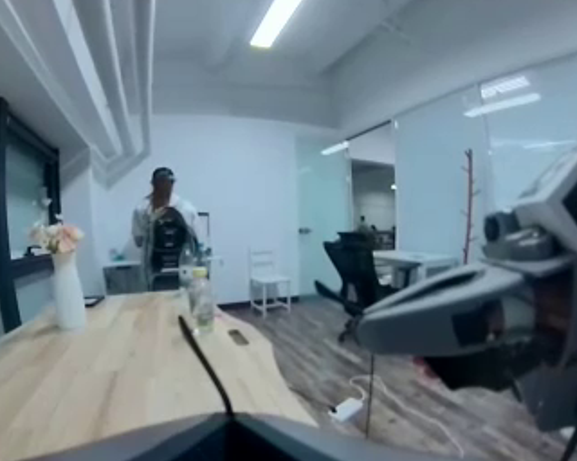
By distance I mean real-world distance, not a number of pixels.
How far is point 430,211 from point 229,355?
3.050 metres

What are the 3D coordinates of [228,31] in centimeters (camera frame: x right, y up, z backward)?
(-58.6, 234.3, -287.0)

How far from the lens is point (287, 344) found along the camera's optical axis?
7.739 ft

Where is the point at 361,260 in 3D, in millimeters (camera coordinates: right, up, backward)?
(581, -225, -2184)

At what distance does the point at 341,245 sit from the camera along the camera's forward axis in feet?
7.509

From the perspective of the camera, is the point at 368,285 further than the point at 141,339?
Yes

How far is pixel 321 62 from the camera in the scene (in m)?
3.897

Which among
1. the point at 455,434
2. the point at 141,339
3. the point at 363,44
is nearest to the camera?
the point at 141,339

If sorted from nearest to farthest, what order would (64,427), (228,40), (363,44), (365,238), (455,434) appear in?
(64,427)
(455,434)
(365,238)
(228,40)
(363,44)

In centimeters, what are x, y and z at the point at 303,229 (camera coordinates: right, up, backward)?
(21.3, 1.5, -386.6)

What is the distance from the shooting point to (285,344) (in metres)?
2.356

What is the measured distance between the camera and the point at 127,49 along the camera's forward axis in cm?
254.8

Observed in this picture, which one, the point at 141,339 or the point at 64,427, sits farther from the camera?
the point at 141,339

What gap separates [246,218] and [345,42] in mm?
2704

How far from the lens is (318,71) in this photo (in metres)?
4.131

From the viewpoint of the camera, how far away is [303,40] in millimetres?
3352

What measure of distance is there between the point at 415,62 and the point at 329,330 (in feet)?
10.252

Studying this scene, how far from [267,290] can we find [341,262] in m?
1.441

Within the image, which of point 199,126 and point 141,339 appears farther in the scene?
point 199,126

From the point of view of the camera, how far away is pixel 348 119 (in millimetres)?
4054

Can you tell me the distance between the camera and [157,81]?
303.3cm

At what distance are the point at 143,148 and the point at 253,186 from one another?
1.422m

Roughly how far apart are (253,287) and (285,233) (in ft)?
2.803
